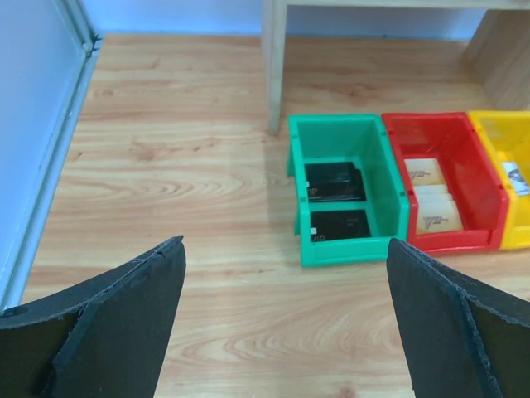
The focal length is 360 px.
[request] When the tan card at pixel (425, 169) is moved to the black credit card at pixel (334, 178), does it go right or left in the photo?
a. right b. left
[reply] b. left
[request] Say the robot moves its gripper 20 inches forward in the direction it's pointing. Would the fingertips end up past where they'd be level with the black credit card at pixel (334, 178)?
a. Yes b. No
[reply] a. Yes
